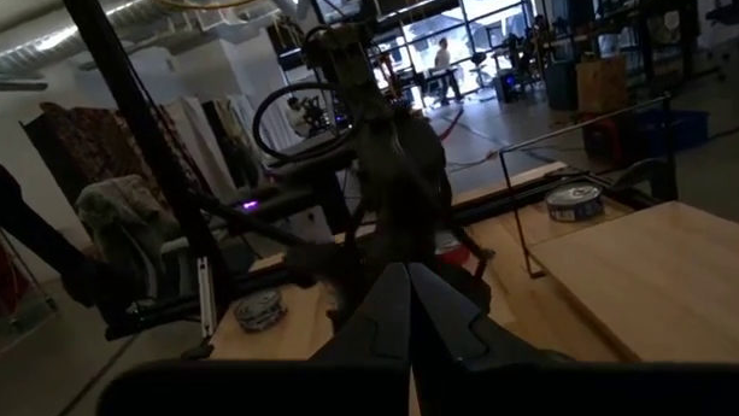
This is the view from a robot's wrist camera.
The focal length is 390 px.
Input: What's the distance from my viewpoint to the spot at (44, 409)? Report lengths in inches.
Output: 90.3 inches
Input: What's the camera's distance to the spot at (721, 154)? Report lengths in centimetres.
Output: 247.3 centimetres
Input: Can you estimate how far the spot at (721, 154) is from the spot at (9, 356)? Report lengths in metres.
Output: 5.668 metres
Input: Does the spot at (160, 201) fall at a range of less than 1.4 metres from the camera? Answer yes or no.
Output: No
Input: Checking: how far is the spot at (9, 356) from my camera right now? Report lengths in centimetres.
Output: 334.9 centimetres
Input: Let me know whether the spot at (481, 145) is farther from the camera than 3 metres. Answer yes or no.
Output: Yes
